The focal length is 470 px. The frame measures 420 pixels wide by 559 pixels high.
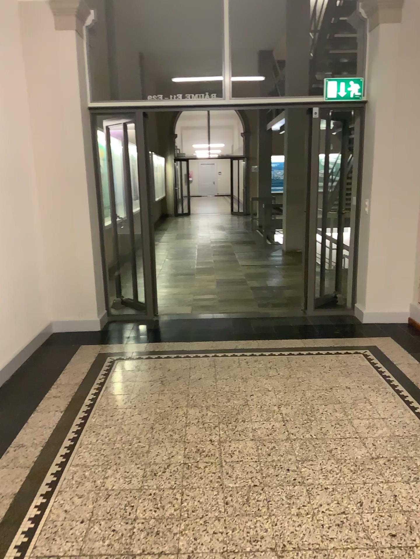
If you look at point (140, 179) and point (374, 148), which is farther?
point (140, 179)

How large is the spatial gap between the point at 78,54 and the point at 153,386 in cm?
292

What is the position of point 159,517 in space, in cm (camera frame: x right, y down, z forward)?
(-22, 109, 207)

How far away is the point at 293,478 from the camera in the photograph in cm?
232

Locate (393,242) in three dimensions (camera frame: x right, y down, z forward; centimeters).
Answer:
(176, -30, 445)

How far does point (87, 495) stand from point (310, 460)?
1143 mm

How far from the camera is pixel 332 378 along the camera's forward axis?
344 cm

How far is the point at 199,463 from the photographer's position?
2.45 metres

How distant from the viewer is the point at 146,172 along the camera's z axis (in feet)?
15.8

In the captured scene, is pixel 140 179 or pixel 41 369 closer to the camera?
pixel 41 369

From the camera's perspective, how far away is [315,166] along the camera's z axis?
15.2 feet

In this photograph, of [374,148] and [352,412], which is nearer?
[352,412]

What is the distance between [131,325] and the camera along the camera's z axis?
4570 millimetres

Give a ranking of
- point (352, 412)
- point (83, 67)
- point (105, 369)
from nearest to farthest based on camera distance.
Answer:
1. point (352, 412)
2. point (105, 369)
3. point (83, 67)

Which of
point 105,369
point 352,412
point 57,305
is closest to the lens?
point 352,412

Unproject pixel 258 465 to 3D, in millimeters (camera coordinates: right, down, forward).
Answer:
(256, 1002, 2428)

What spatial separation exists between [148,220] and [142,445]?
273 centimetres

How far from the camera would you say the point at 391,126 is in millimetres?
4230

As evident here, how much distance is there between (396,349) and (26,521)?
306cm

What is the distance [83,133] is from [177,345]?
2.11 metres

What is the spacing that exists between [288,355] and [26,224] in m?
2.48

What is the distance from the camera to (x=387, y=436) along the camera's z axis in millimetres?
2654

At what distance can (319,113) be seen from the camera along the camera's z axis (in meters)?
4.55
